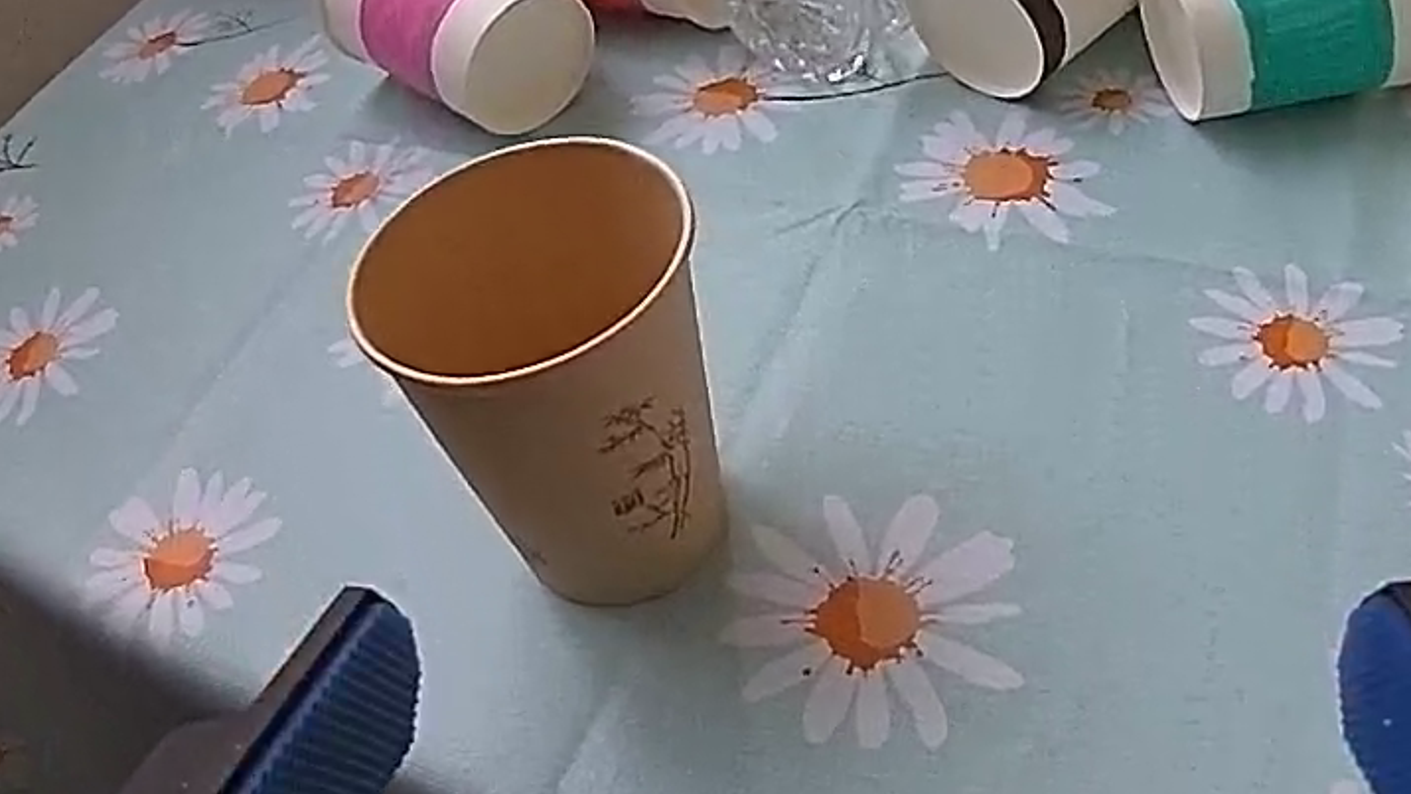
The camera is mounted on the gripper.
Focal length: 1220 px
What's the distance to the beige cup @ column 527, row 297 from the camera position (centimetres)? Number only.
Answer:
26.4
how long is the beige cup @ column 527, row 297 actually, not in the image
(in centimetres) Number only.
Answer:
9.9
